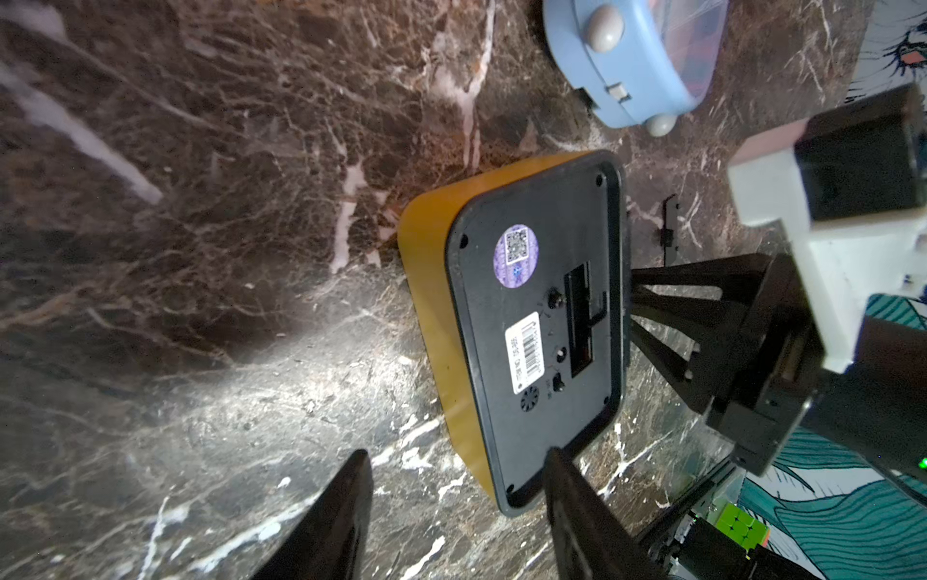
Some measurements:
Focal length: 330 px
How far is it, along the gripper's heading, from the fingertips to the light-blue gadget at (632, 65)? (in inches) Approximately 3.6 in
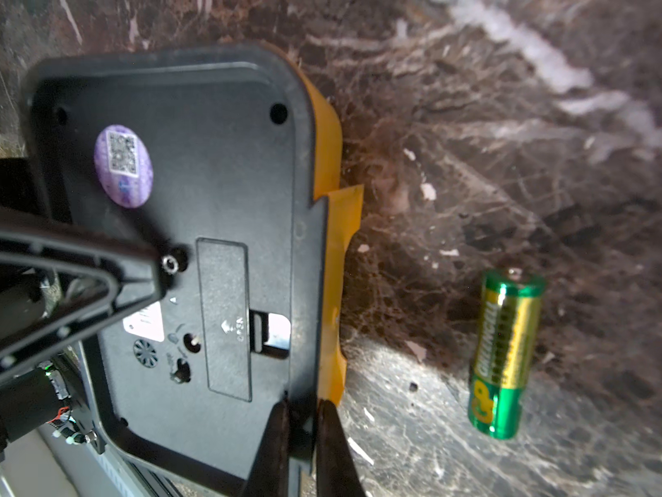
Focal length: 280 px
How far is it, along the gripper's heading, from the fingertips to the yellow-and-black plastic alarm clock at (181, 172)? (in inches) Approximately 1.3 in
